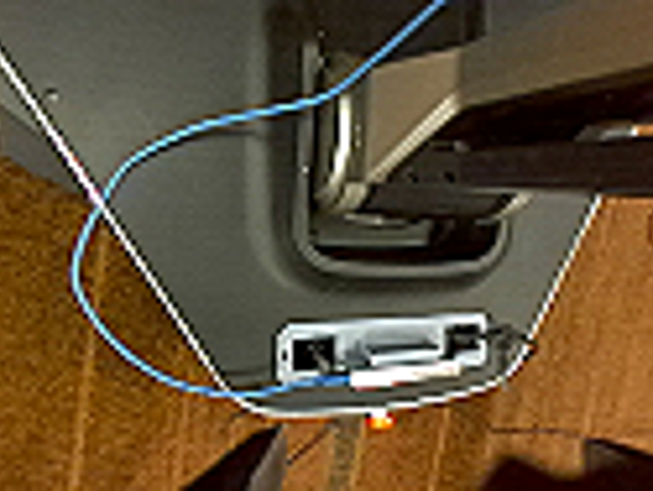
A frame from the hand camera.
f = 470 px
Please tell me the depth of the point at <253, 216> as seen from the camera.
It's about 408 millimetres away.
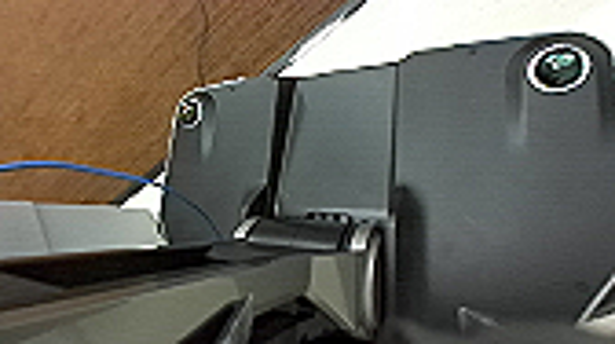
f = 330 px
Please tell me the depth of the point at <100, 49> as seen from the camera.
It's about 1081 millimetres away.
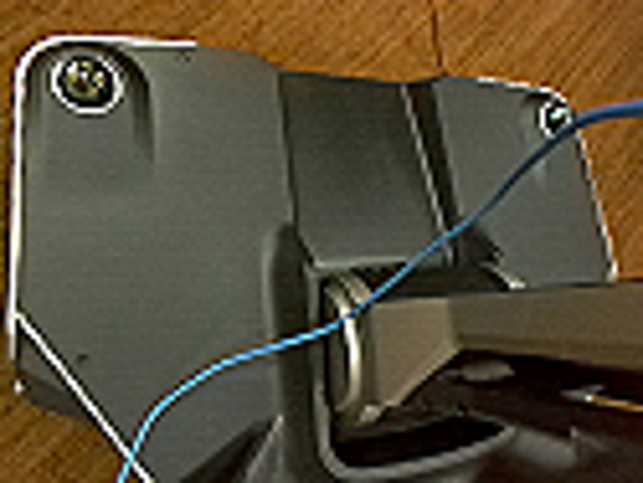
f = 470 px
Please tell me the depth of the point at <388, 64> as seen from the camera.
It's about 857 millimetres away.
